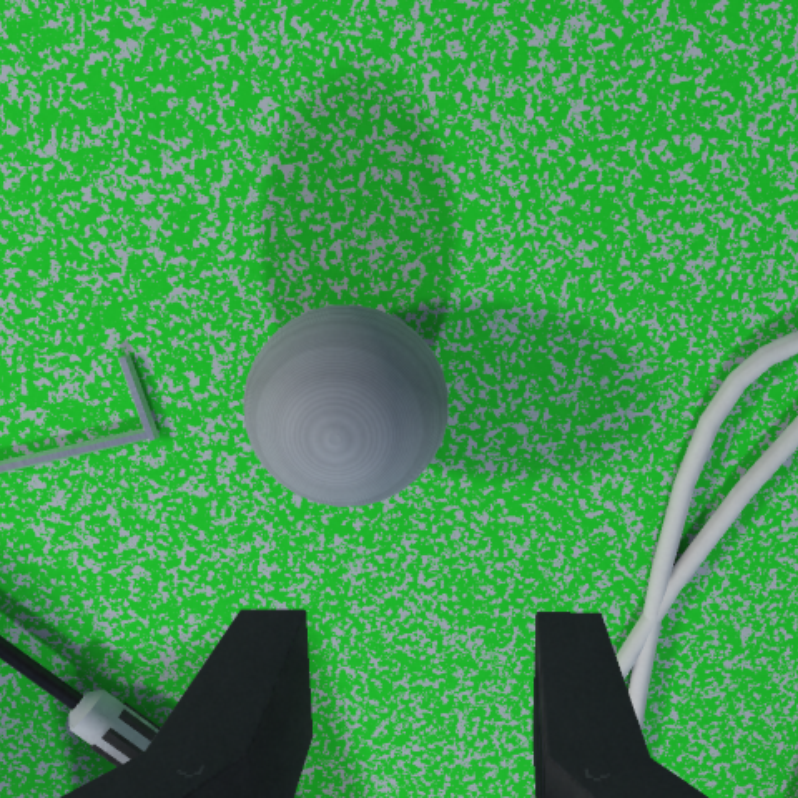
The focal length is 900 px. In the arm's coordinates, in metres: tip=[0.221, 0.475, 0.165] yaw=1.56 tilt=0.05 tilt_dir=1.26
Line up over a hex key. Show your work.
Hex key: at (85, 446)
Where the gripper would land: (437, 426)
Offset right in the image ~ -0.087 m
Offset up in the image ~ -0.004 m
Image right, in the arm's axes = (cos(yaw), sin(yaw)) = (cos(1.56), sin(1.56)) = (0.011, 1.000)
Image up, in the arm's axes = (-sin(yaw), cos(yaw)) = (-1.000, 0.011)
Move = offset right * image right + offset up * image up = -0.087 * (0.011, 1.000) + (-0.004) * (-1.000, 0.011) = (0.003, -0.087) m
New position = tip + move = (0.221, 0.475) + (0.003, -0.087) = (0.224, 0.388) m
Distance to move = sqrt(0.003**2 + (-0.087)**2) = 0.087 m
Lined up already (within 0.02 m)? 0.087 >= 0.02, so no
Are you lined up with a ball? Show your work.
Ball: at (346, 406)
Where the gripper would land: (437, 426)
Offset right in the image ~ -0.017 m
Offset up in the image ~ 0.020 m
Image right, in the arm's axes = (cos(yaw), sin(yaw)) = (cos(1.56), sin(1.56)) = (0.011, 1.000)
Image up, in the arm's axes = (-sin(yaw), cos(yaw)) = (-1.000, 0.011)
Move = offset right * image right + offset up * image up = -0.017 * (0.011, 1.000) + 0.020 * (-1.000, 0.011) = (-0.020, -0.017) m
New position = tip + move = (0.221, 0.475) + (-0.020, -0.017) = (0.201, 0.458) m
Distance to move = sqrt((-0.020)**2 + (-0.017)**2) = 0.026 m
Lined up (within 0.02 m)? 0.026 >= 0.02, so no
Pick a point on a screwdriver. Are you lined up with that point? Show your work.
Screwdriver: at (87, 710)
Where the gripper would land: (437, 426)
Offset right in the image ~ -0.091 m
Offset up in the image ~ -0.075 m
Image right, in the arm's axes = (cos(yaw), sin(yaw)) = (cos(1.56), sin(1.56)) = (0.011, 1.000)
Image up, in the arm's axes = (-sin(yaw), cos(yaw)) = (-1.000, 0.011)
Move = offset right * image right + offset up * image up = -0.091 * (0.011, 1.000) + (-0.075) * (-1.000, 0.011) = (0.074, -0.092) m
New position = tip + move = (0.221, 0.475) + (0.074, -0.092) = (0.295, 0.383) m
Distance to move = sqrt(0.074**2 + (-0.092)**2) = 0.118 m
Lined up (within 0.02 m)? 0.118 >= 0.02, so no
